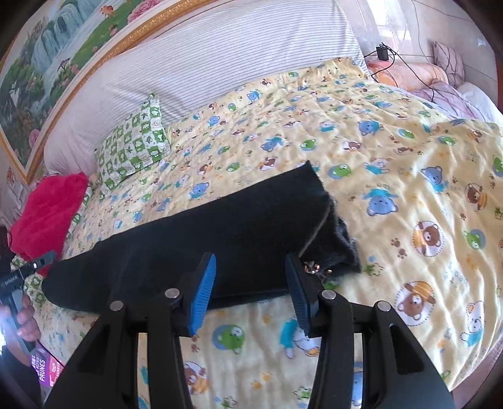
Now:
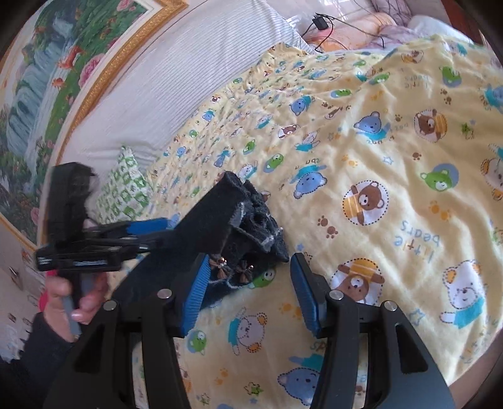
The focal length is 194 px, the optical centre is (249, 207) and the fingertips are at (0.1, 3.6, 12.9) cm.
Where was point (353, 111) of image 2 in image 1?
[424, 158]
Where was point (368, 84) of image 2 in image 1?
[437, 140]
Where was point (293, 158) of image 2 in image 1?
[363, 175]
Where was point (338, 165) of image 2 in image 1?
[408, 199]
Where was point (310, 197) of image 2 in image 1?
[383, 218]
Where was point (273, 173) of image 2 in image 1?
[340, 182]
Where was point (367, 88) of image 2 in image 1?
[436, 143]
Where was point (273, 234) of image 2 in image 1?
[351, 242]
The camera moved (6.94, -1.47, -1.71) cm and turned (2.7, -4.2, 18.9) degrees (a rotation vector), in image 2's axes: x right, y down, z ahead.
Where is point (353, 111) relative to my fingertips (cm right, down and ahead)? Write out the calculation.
Match in image 1: (424, 158)
Lens distortion: too large to triangulate
Estimated depth ≈ 14.2 cm
Right of the camera ≈ 9.5 cm
Down from the camera ≈ -8.7 cm
Offset = (right, down, depth) - fingertips = (9.5, -8.7, 14.2) - (0.1, 3.6, 12.9) = (9.4, -12.3, 1.3) cm
Is that point where the fingertips would close? no
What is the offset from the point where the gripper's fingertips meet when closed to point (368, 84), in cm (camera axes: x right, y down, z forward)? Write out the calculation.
Match in image 1: (437, 140)
Lens distortion: too large to triangulate
Estimated depth ≈ 13.7 cm
Right of the camera ≈ 11.9 cm
Down from the camera ≈ -12.2 cm
Offset = (right, down, depth) - fingertips = (11.9, -12.2, 13.7) - (0.1, 3.6, 12.9) = (11.8, -15.8, 0.8) cm
Is that point where the fingertips would close? no
